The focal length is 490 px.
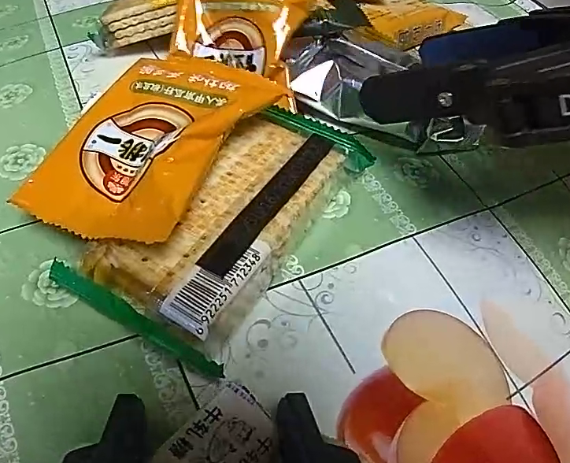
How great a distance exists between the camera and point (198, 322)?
12.2 centimetres

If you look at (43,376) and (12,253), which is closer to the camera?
(43,376)

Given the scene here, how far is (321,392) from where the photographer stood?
132 millimetres

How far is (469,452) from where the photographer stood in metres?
0.124

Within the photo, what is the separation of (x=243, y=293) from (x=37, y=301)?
66 mm

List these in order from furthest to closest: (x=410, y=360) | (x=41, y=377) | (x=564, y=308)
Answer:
(x=564, y=308), (x=410, y=360), (x=41, y=377)

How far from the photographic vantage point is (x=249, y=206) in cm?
14.9

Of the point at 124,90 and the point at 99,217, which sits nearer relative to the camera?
the point at 99,217

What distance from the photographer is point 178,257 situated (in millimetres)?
134

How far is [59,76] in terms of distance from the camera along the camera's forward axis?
0.223 metres

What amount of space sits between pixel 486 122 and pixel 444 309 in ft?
0.205

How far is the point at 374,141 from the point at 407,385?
0.112 m

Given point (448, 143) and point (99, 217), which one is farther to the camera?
point (448, 143)

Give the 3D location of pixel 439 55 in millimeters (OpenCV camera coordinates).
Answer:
(77, -85, 217)

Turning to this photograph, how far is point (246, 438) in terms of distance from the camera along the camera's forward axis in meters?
0.108

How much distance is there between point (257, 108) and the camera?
0.529 feet

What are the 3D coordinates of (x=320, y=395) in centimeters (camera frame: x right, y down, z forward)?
(1.1, 4.6, 13.1)

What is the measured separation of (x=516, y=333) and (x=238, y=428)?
0.343 feet

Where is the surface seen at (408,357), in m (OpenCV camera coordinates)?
(0.039, 0.038, 0.143)

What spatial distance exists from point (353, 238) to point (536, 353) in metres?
0.078

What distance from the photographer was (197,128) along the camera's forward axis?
152mm

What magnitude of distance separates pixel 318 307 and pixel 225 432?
55 mm

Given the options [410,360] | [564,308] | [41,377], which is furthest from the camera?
[564,308]
